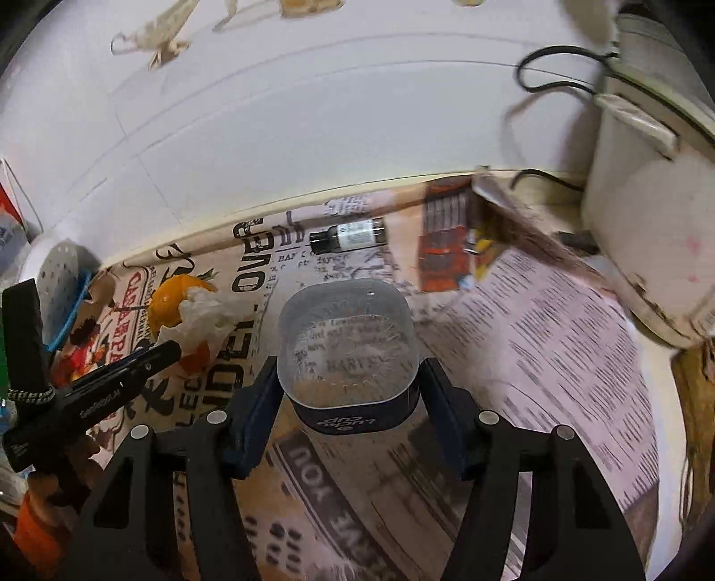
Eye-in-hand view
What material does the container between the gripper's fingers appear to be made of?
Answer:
Plastic.
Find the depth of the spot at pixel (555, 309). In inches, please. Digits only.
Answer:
7.4
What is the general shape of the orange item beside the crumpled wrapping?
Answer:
Roughly round.
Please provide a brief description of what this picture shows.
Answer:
A black gripper is positioned around a translucent container above a surface covered with a newspaper-print sheet, with a small dark bottle, an orange item beside crumpled wrapping, and a white appliance nearby.
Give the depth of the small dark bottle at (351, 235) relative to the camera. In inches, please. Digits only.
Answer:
10.4
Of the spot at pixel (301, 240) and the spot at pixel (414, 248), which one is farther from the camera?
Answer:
spot at pixel (301, 240)
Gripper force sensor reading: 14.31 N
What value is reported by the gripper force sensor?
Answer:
14.31 N.
